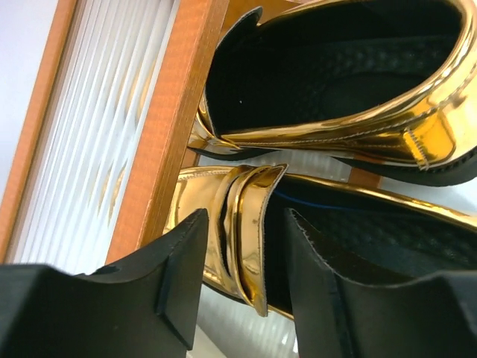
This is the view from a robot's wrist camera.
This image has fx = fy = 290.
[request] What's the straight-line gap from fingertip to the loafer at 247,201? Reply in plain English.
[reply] 1.3 cm, roughly.
